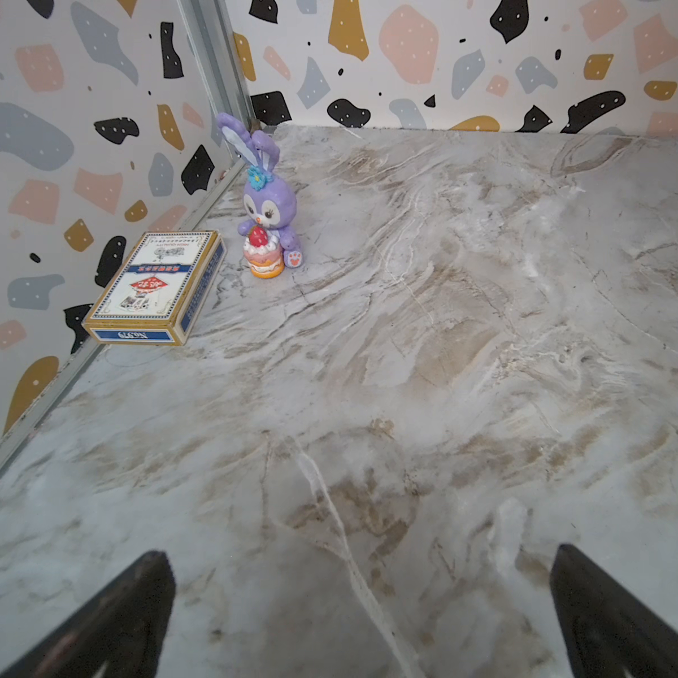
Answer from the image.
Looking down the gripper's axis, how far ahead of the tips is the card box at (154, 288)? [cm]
17.9 centimeters
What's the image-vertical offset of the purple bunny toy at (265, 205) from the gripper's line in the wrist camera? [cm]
5.6 centimeters up
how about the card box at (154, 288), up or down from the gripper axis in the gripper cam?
up
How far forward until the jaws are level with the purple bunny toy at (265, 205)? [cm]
20.2 centimeters
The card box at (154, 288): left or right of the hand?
left
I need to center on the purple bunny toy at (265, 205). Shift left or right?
left
